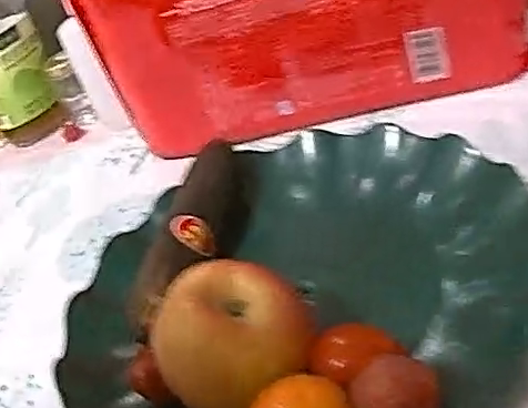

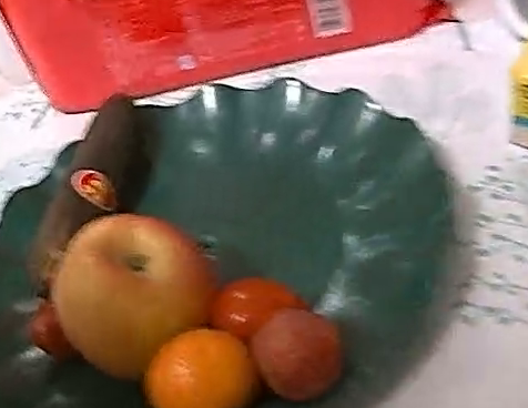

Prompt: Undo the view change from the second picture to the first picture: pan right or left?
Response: right

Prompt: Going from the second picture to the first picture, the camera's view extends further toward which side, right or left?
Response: left

